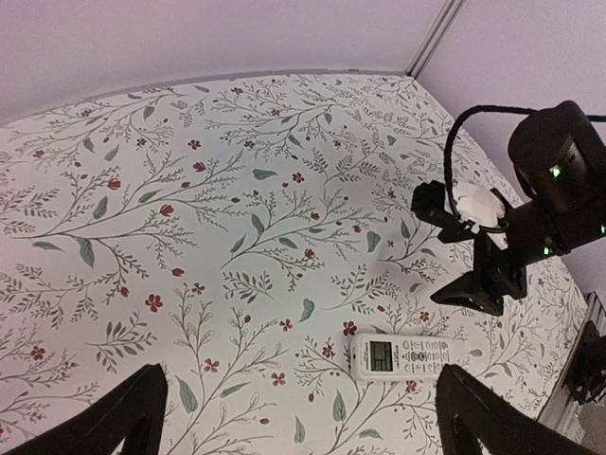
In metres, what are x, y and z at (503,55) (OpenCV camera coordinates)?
(0.470, -0.387, 0.580)

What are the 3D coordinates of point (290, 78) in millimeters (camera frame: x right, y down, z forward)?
(-19, -264, 552)

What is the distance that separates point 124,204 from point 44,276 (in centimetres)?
11.9

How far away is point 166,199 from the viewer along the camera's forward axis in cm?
34.0

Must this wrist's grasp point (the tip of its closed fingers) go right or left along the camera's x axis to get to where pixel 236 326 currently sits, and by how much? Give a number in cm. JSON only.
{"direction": "left", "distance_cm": 6.1}

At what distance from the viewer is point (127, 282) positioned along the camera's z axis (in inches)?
10.91

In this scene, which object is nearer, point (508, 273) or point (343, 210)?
point (508, 273)

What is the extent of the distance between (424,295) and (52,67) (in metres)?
0.59

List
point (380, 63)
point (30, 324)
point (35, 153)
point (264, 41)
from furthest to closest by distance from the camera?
point (380, 63) > point (264, 41) > point (35, 153) > point (30, 324)

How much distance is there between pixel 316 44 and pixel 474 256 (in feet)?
1.63

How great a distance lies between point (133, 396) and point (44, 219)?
1.024 feet

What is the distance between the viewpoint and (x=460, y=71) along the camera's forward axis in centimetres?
68.7

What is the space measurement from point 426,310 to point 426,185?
179 mm

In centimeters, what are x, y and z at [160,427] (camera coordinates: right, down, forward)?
(-4.6, 6.7, 8.5)

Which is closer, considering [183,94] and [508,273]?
[508,273]

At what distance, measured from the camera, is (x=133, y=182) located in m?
0.34

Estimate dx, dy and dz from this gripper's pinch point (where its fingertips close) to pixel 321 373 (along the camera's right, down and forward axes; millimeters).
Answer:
(20, 92, 197)

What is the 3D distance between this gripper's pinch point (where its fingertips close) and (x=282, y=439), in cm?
20.6

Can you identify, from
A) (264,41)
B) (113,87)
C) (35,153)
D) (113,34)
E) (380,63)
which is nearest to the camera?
(35,153)

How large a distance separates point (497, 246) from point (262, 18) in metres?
0.48

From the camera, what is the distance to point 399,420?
280 mm

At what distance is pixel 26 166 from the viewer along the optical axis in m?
0.30

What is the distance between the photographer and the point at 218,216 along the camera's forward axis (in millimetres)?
350

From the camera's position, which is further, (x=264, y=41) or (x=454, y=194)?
(x=264, y=41)

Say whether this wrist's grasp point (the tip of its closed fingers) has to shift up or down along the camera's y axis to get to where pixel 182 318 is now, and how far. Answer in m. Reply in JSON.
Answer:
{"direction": "down", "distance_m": 0.037}

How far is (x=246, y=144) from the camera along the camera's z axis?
423 mm

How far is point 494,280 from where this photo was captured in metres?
0.25
